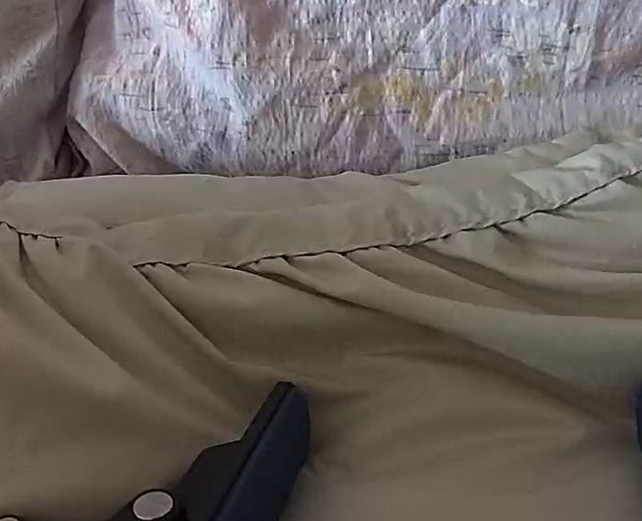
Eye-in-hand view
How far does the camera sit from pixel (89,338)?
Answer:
5.0 inches
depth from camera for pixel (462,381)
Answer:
4.9 inches
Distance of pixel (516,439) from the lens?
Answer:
4.5 inches
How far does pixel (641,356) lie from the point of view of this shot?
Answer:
4.4 inches
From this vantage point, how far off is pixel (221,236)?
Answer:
5.7 inches
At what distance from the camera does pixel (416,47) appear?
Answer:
7.5 inches
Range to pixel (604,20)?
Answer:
6.4 inches
